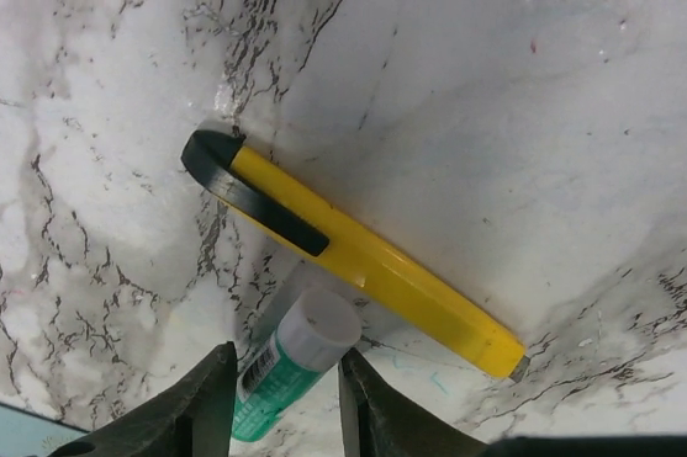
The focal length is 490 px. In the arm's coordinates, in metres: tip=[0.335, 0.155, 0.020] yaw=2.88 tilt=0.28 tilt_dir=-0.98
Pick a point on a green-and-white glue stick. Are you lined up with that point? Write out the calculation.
Green-and-white glue stick: at (318, 330)
Where the gripper would land: (288, 359)
Gap right in the image ≈ 0.012 m
Gap up in the image ≈ 0.022 m
Image right, in the arm's axes = (cos(yaw), sin(yaw)) = (cos(2.88), sin(2.88)) = (-0.966, 0.259)
Image up, in the arm's axes = (-sin(yaw), cos(yaw)) = (-0.259, -0.966)
Move = gap right × image right + gap up × image up = 0.012 × (-0.966, 0.259) + 0.022 × (-0.259, -0.966) = (-0.017, -0.018) m
Goal = tip + move = (0.335, 0.155) + (-0.017, -0.018) = (0.318, 0.137) m
Distance to move = √((-0.017)² + (-0.018)²) = 0.025 m
Lined up (within 0.02 m)? 0.025 ≥ 0.02, so no
